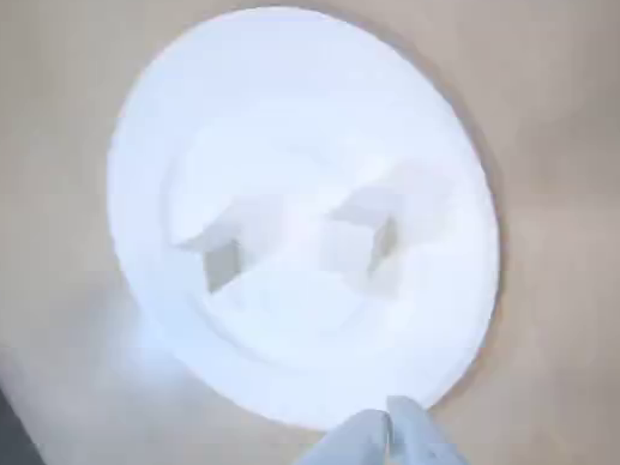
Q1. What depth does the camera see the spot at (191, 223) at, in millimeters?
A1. 212

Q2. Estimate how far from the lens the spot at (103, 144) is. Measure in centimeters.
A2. 23.5

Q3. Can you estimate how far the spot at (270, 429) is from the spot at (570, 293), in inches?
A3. 6.8

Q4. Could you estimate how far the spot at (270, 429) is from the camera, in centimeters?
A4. 23.9

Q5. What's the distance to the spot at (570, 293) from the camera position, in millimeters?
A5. 156

